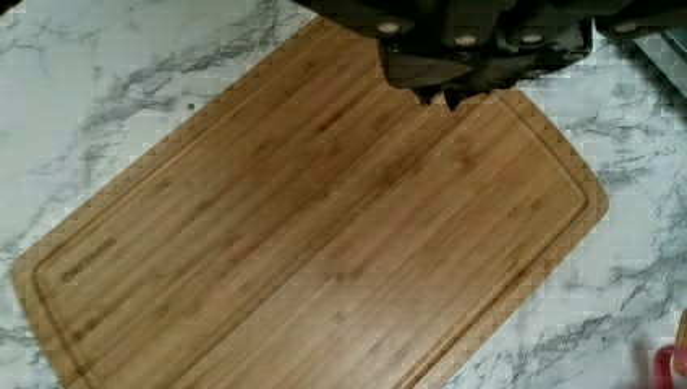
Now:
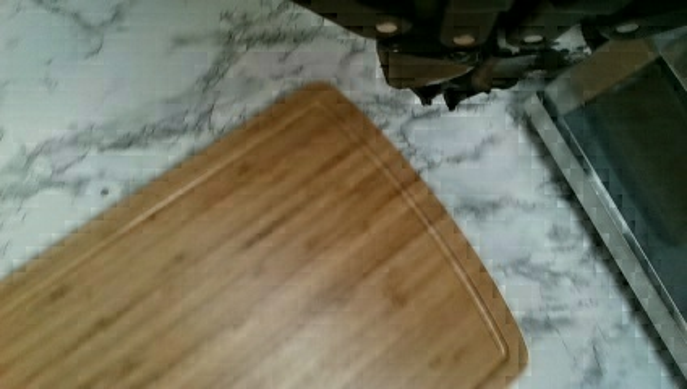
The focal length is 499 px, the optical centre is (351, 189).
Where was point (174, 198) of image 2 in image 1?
[251, 98]
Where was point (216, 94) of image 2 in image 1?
[276, 12]
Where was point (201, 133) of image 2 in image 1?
[268, 46]
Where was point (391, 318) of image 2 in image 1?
[465, 178]
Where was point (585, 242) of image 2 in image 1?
[653, 95]
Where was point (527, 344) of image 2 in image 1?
[606, 192]
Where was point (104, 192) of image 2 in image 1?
[190, 106]
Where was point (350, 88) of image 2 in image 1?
out of view
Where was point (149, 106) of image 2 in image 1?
[220, 30]
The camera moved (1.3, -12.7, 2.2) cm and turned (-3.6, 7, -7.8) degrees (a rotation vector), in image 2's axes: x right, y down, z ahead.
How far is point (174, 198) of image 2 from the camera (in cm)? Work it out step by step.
In image 1: (251, 98)
Lens distortion: small
With the camera's turn undone = (251, 98) rotated by (3.6, -7, 7.8) degrees = (200, 44)
Parallax in y = 44 - 198 = -154 px
Pixels from centre = 44 - 189 = -145 px
Depth = (focal length · move down - pixels from centre · move ahead) / parallax = (499 · (-12.7) - (-145) · 2.2) / (-154) = (-6337.3 - (-319)) / (-154) = -6018.3 / (-154) = 39.1 cm
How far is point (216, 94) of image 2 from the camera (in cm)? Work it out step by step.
In image 1: (276, 12)
Lens distortion: small
With the camera's turn undone = (276, 12) rotated by (3.6, -7, 7.8) degrees = (238, -42)
Parallax in y = -42 - 94 = -136 px
Pixels from centre = -42 - 189 = -231 px
Depth = (focal length · move down - pixels from centre · move ahead) / parallax = (499 · (-12.7) - (-231) · 2.2) / (-136) = (-6337.3 - (-508.2)) / (-136) = -5829.1 / (-136) = 42.9 cm
